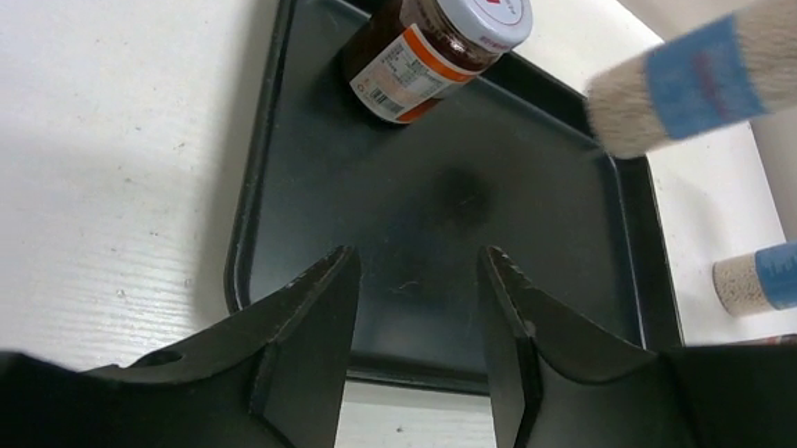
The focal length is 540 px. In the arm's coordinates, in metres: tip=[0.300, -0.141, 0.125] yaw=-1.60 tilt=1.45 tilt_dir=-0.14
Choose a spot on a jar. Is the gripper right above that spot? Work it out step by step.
Jar: at (460, 13)
Where the gripper would land: (248, 341)
Error right in the image ~ 0.034 m
Error up in the image ~ 0.135 m
Image right, in the arm's axes = (cos(yaw), sin(yaw)) = (cos(-1.60), sin(-1.60)) = (-0.029, -1.000)
Image up, in the arm's axes = (-sin(yaw), cos(yaw)) = (1.000, -0.029)
Move = error right * image right + error up * image up = 0.034 * (-0.029, -1.000) + 0.135 * (1.000, -0.029) = (0.134, -0.038) m
Goal = tip + move = (0.300, -0.141) + (0.134, -0.038) = (0.434, -0.179) m
Length of the move = sqrt(0.134**2 + (-0.038)**2) = 0.139 m
Lined up (within 0.02 m)? 0.139 >= 0.02, so no
